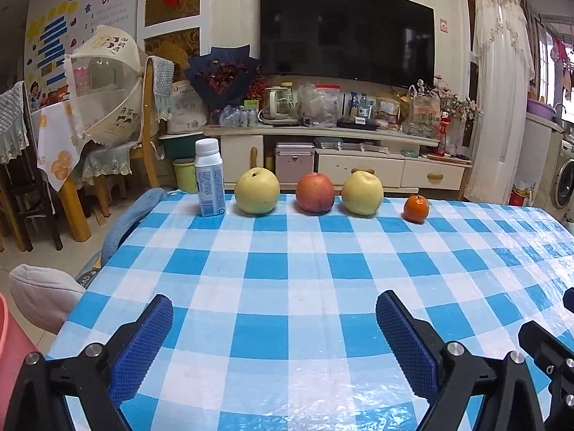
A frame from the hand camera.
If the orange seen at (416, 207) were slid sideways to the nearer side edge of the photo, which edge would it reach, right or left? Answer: right
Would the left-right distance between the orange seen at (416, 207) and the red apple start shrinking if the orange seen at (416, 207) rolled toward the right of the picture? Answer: no
